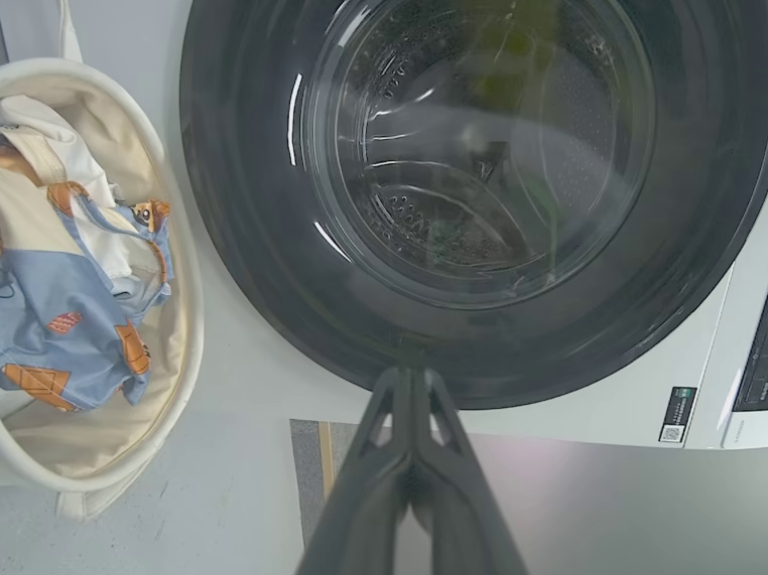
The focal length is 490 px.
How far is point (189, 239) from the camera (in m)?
0.493
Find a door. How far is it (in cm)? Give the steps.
Position in the image: (689, 230)
Endpoints: (195, 193), (766, 193)
Span in the image = 766 - 195 = 571 px
Real span ≈ 48.3 cm
Distance from the camera = focal length * real span / span in the image = 490 * 48.3 / 571 = 41.4 cm
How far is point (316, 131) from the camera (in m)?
0.469
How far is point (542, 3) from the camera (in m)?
0.404
